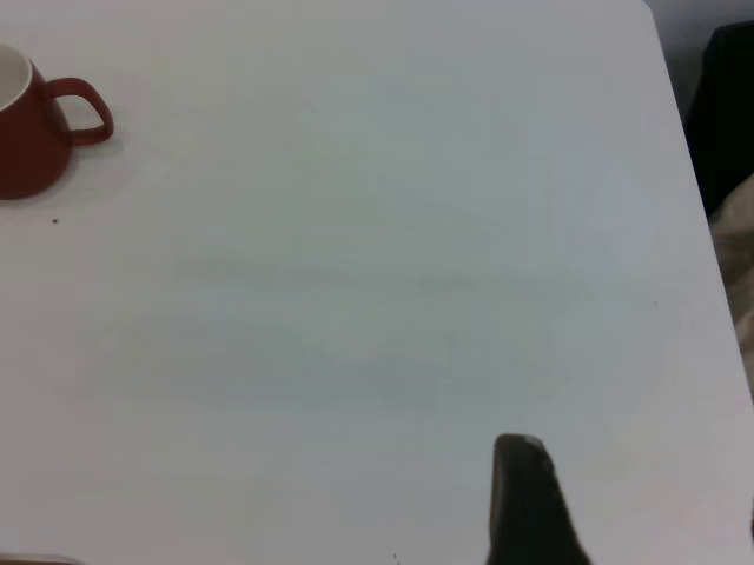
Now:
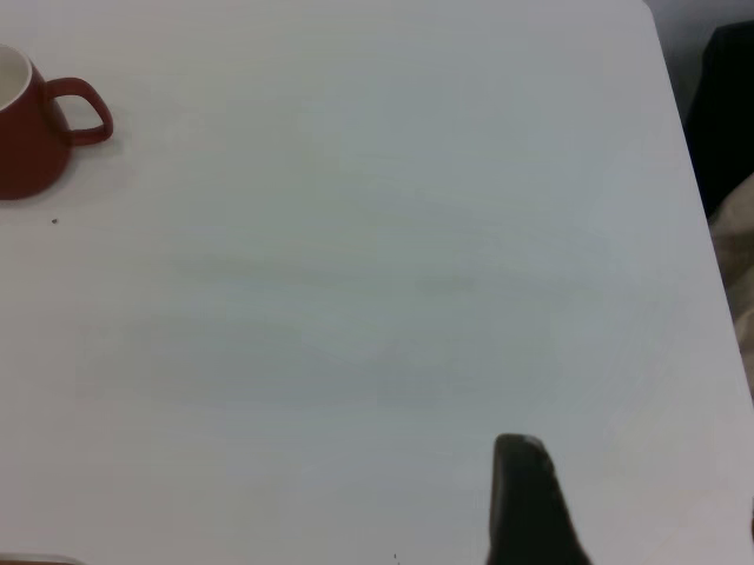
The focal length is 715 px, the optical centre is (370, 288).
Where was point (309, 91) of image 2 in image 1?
[309, 91]
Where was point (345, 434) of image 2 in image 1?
[345, 435]
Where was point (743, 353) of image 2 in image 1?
[744, 354]
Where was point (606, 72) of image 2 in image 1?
[606, 72]
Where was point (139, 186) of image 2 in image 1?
[139, 186]
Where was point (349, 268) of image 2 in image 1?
[349, 269]
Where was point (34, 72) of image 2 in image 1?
[35, 72]
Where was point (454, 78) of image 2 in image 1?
[454, 78]
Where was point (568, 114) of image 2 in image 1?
[568, 114]
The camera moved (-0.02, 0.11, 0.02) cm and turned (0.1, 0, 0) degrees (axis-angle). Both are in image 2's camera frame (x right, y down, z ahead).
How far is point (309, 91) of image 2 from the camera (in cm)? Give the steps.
In image 1: (309, 91)
Lens distortion: small
Without the rotation = (309, 91) rotated by (-0.1, 0, 0) degrees = (309, 92)
Disparity in y = 92 - 91 = 1 px, too small to triangulate
Estimated depth ≈ 60.9 cm
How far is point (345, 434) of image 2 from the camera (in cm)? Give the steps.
In image 1: (345, 435)
Lens distortion: small
Without the rotation = (345, 435) rotated by (-0.1, 0, 0) degrees = (345, 436)
Disparity in y = 436 - 434 = 2 px, too small to triangulate
Estimated depth ≈ 47.2 cm
